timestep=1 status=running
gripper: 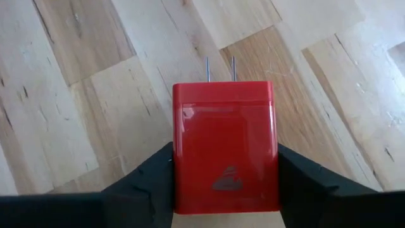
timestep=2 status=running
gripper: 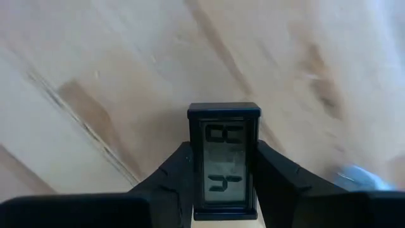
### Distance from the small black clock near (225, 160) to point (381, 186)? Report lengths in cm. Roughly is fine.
Around 10 cm.

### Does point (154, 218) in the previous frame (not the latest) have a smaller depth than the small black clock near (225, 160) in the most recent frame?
Yes.

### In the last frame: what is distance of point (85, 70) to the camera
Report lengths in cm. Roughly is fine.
Around 11 cm.

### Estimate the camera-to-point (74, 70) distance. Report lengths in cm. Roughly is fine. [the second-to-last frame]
Around 10 cm.

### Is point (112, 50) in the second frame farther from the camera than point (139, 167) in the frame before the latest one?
Yes.

